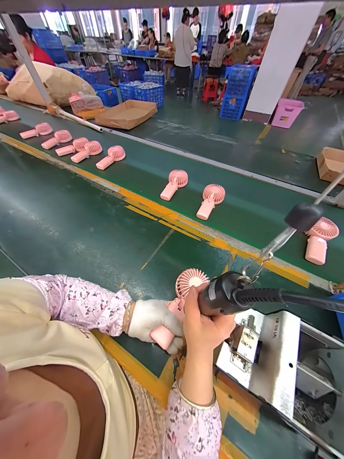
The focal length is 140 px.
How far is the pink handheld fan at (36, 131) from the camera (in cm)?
95.4
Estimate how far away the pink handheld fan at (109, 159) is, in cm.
78.9
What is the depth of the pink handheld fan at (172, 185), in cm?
64.8
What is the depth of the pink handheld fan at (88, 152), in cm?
81.3
